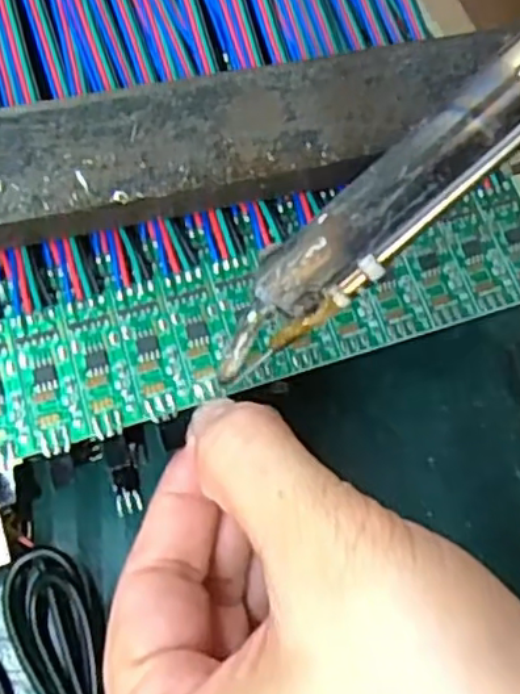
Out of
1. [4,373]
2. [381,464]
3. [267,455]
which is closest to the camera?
[267,455]

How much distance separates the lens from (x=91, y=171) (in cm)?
17.9

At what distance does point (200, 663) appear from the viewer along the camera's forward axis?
14.6 cm

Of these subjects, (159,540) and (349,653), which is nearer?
(349,653)

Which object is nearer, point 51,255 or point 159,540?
point 159,540

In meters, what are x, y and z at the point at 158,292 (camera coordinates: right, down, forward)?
(-0.025, -0.014, 0.190)

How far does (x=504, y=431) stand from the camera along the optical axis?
21.5cm

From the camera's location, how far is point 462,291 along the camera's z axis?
19.5 centimetres

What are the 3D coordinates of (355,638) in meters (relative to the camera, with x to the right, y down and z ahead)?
(0.015, 0.044, 0.125)

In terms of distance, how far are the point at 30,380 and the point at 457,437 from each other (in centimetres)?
11.3

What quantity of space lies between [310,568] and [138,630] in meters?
0.038

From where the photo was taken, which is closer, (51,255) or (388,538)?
(388,538)

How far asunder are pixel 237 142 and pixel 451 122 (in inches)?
2.27

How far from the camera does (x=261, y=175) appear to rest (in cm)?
18.4

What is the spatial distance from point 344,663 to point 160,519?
0.057 m

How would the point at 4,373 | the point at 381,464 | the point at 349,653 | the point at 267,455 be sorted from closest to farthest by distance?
the point at 349,653 < the point at 267,455 < the point at 4,373 < the point at 381,464

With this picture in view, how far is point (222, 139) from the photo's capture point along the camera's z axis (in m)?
0.184

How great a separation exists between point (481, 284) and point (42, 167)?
0.112 metres

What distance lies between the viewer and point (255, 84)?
0.189 m

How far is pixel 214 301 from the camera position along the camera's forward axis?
0.625ft

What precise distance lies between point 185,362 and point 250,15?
105mm

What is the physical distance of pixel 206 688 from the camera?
13.7cm

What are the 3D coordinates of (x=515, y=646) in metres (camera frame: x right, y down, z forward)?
(0.038, 0.044, 0.121)
